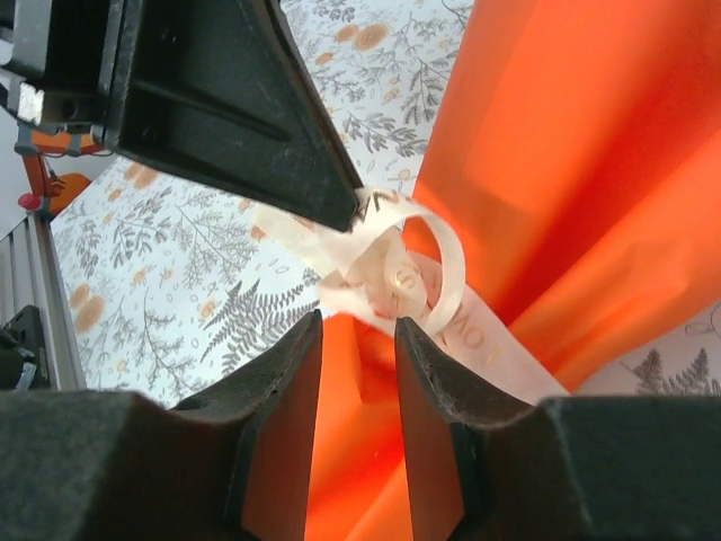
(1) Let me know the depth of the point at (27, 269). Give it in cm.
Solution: about 56 cm
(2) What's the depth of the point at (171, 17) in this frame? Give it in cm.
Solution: about 13 cm
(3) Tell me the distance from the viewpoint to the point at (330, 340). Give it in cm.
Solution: about 20 cm
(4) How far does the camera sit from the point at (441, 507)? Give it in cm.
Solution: about 7 cm
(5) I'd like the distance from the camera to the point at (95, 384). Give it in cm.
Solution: about 39 cm
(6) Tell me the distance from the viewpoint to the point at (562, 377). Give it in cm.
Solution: about 19 cm
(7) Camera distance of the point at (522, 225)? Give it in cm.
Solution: about 20 cm
